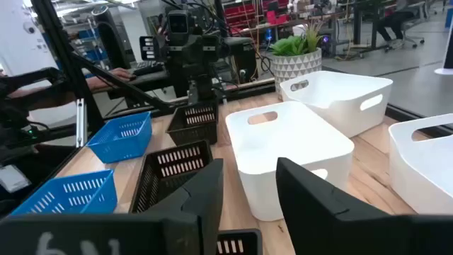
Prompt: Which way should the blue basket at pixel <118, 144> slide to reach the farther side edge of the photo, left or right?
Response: Right

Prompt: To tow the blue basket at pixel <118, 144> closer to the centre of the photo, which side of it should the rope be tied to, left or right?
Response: Right

